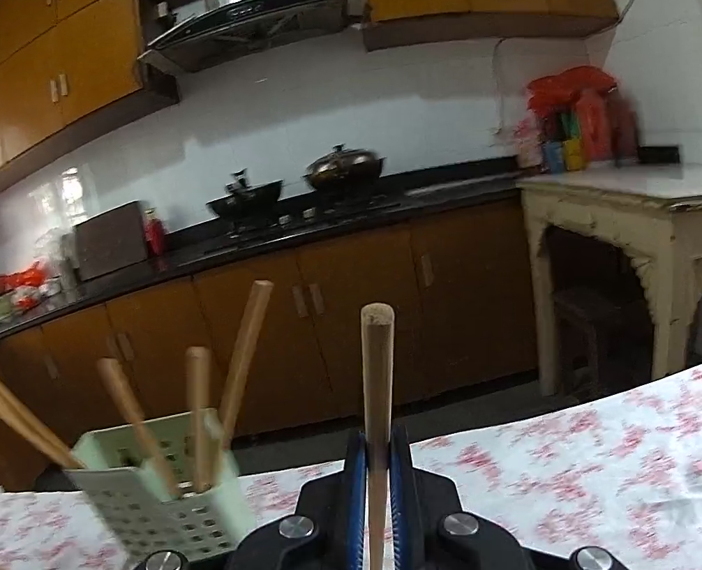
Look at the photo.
depth check: the point at <67, 196> vs the point at <637, 50>, which is farther
=> The point at <67, 196>.
Looking at this photo, would you say the point at <478, 181> is nearer to the camera than the point at <471, 439>?
=> Nope.
What is the distance between the camera and the point at <118, 315>? (Unit: metres) No need to be exact.
=> 1.4m.
Which is the far one, the point at <604, 248> or the point at <685, 512>?
=> The point at <604, 248>.
Please estimate how far the point at <604, 248> lies from the point at <471, 439>. (Unit: metres) No need to be exact.
=> 1.3m.
